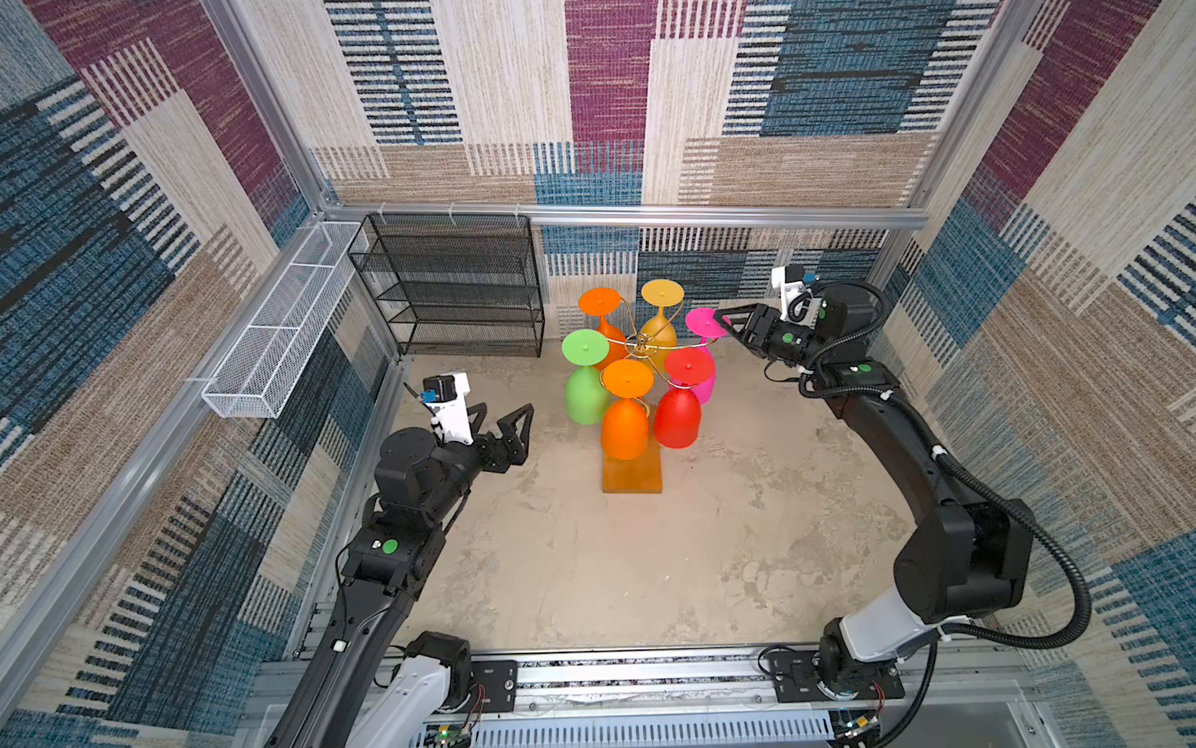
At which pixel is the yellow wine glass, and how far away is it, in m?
(658, 337), 0.901 m
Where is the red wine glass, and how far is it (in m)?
(678, 407), 0.777 m
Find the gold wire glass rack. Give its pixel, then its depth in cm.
(640, 341), 77.7 cm
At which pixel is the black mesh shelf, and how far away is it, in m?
(445, 285), 1.126 m
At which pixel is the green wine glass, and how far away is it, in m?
(585, 349), 0.752 m
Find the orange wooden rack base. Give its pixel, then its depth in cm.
(643, 475), 97.0 cm
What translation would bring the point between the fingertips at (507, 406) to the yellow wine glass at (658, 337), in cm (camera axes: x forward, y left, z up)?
20.2, -24.7, 12.4
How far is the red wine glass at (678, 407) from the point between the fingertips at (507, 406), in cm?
27.6
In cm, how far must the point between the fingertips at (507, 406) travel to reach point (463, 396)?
10.8
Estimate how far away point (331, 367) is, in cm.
99.2
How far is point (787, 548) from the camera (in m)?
0.89
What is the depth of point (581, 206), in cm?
97.8
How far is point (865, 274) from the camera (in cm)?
112.9
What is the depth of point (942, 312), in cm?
92.6
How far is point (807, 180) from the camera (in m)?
0.95
